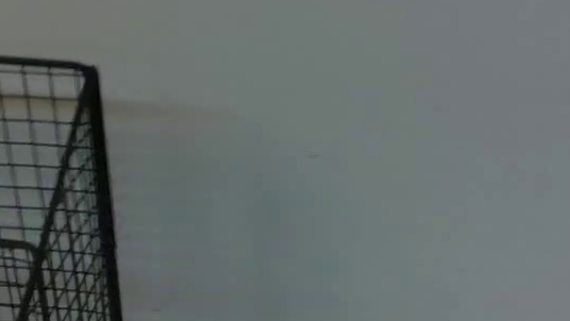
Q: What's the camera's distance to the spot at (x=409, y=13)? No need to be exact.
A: 483 millimeters
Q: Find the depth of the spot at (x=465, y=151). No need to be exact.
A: 520 millimeters
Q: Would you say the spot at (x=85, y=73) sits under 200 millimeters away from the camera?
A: nope
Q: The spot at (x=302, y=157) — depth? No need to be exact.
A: 534 millimeters
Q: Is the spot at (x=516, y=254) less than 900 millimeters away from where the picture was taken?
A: yep
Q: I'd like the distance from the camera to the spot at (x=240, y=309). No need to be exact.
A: 592 millimeters
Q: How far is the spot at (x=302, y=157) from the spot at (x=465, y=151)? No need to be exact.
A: 88 millimeters
